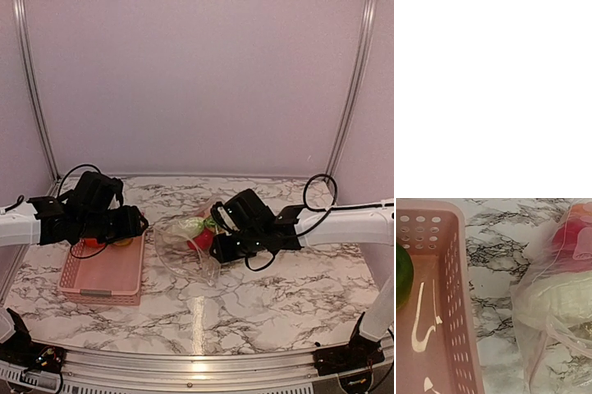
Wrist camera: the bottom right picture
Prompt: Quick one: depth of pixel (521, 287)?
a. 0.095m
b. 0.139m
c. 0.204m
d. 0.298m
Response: c.

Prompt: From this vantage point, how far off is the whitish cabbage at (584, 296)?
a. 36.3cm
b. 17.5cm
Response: b.

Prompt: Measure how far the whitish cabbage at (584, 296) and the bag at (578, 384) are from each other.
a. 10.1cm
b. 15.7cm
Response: b.

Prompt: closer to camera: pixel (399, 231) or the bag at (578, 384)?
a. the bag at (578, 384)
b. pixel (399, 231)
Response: b.

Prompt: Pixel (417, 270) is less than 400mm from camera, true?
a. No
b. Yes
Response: b.

